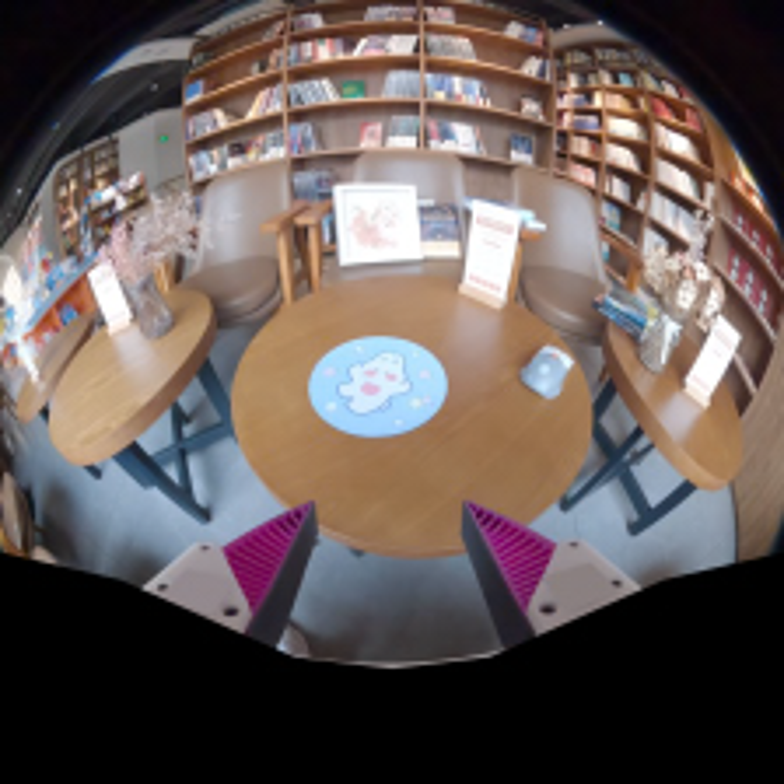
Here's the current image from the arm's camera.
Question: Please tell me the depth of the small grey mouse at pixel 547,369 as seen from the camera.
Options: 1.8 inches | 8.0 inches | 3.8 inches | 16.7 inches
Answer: 16.7 inches

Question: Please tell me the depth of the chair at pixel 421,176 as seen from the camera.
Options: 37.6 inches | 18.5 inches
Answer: 37.6 inches

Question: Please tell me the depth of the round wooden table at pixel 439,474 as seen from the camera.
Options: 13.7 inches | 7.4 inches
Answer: 13.7 inches

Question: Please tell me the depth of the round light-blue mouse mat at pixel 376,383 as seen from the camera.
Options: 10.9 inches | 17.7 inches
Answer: 17.7 inches

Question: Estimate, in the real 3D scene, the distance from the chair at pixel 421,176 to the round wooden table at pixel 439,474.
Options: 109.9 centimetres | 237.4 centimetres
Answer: 109.9 centimetres

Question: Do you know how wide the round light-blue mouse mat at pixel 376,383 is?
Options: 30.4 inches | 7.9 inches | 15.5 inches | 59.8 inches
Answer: 7.9 inches

